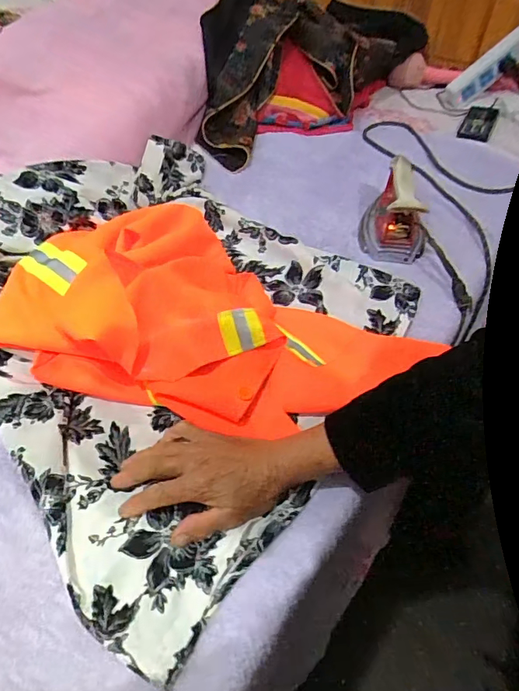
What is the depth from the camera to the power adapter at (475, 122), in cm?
92.4
